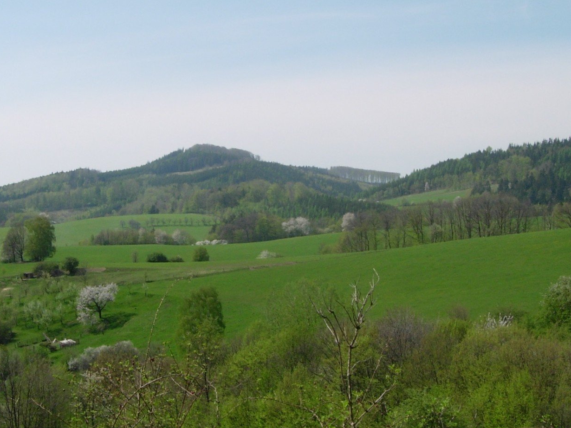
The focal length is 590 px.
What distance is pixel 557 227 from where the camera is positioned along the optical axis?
256ft

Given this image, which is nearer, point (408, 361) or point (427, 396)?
point (427, 396)

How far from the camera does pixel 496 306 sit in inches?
1692

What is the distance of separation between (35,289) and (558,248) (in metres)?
49.0

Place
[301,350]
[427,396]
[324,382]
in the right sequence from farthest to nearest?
[301,350], [427,396], [324,382]

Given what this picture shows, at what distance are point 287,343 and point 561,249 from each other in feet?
104

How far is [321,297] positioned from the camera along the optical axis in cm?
3976

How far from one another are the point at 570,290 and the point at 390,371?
38.2 meters

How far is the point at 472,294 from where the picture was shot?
152ft

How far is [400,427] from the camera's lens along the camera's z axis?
15.0 feet

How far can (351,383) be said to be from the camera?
12.5 feet

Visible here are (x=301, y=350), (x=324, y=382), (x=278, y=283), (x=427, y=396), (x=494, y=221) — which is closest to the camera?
(x=324, y=382)

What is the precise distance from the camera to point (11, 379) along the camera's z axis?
86.4 feet

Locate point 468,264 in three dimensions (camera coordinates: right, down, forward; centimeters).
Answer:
(1593, 446, 5296)

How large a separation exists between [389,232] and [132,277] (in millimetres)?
33542

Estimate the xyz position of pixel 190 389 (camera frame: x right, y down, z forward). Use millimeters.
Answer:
(-606, 1113, 3721)

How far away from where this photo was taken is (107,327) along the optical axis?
49.5 m

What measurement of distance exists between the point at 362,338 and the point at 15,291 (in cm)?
4343

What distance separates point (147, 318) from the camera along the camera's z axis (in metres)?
48.0

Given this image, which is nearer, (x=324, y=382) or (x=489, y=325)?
(x=324, y=382)

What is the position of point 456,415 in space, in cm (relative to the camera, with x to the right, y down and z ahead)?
(545, 647, 1944)

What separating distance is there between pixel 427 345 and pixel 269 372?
8326mm

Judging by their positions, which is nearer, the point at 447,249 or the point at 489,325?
the point at 489,325
